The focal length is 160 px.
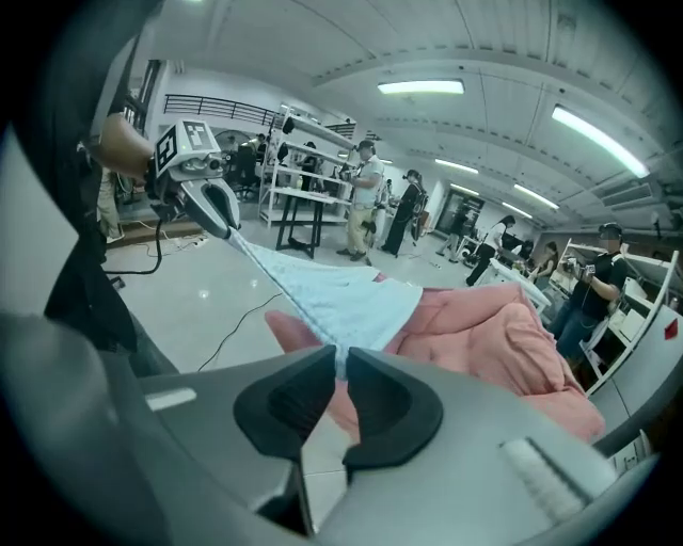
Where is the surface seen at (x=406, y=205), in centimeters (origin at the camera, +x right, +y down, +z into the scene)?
(107.3, -108.9, 259.3)

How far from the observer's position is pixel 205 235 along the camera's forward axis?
179.1 centimetres

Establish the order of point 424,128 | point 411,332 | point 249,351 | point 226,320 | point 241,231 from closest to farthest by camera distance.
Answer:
point 411,332, point 249,351, point 226,320, point 241,231, point 424,128

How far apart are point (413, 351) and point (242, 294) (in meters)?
1.30

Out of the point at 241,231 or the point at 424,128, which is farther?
the point at 424,128

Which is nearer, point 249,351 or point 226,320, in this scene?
point 249,351

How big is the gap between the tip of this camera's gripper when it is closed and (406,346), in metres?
0.66

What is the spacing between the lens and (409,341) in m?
0.65

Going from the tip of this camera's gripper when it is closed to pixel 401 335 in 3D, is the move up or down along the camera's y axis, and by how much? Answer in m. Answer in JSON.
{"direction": "down", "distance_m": 0.265}

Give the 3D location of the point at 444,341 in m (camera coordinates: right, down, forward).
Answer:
(0.391, 0.290, 0.536)

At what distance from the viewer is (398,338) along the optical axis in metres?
0.68

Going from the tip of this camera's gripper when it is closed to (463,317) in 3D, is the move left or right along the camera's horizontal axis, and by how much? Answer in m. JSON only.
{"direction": "right", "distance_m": 0.483}

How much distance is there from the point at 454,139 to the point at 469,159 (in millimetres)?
1102

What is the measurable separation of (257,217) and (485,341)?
362.5 cm

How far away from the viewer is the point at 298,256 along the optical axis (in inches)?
79.26

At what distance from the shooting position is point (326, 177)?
2847 millimetres

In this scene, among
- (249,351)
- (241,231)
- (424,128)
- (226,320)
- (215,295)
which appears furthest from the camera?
(424,128)

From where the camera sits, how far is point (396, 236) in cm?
286.8

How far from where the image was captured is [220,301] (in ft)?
3.50

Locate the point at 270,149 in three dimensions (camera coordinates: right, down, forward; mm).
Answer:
(-1313, -2099, 2329)

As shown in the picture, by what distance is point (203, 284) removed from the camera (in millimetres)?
1136

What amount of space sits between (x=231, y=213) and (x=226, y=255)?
1.79 metres

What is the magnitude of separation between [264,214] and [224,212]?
307.9 centimetres

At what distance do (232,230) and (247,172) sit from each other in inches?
154.72

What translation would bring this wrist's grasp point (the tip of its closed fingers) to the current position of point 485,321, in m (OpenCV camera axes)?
(0.539, 0.151, 0.369)

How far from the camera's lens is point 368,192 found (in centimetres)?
196.1

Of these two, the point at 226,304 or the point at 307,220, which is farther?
the point at 307,220
